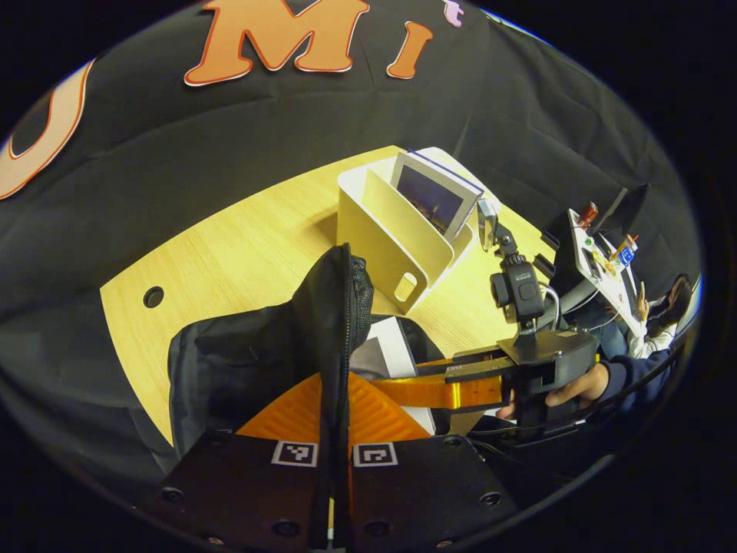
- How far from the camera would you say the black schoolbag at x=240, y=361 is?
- 30.5 centimetres
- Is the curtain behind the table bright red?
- No, it is black.
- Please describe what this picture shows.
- A wide-angle view shows a gripper with orange fingers holding a black zipped fabric item over a light wooden table, with a cream holder containing a book, a second hand-held device and a black curtain bearing large orange letters.
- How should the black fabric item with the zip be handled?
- Grip its fabric edge firmly and lift gently, so that nothing inside it spills out.
